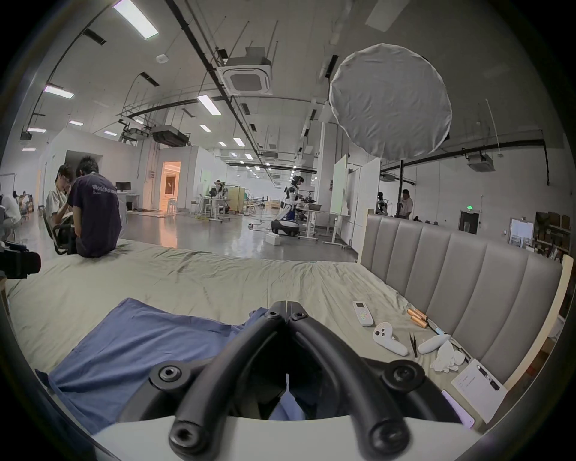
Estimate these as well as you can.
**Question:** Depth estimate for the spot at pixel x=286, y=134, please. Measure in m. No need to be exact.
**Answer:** Around 7.1 m

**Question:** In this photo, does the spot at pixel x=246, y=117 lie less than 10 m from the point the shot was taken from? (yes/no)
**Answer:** Yes

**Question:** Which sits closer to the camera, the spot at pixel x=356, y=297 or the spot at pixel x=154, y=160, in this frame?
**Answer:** The spot at pixel x=356, y=297

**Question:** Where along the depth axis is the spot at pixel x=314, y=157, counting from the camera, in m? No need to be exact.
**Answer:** Around 7.1 m

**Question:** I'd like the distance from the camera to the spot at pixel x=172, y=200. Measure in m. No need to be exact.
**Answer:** Around 5.5 m

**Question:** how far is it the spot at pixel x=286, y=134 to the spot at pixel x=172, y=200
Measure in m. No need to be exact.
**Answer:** Around 5.7 m

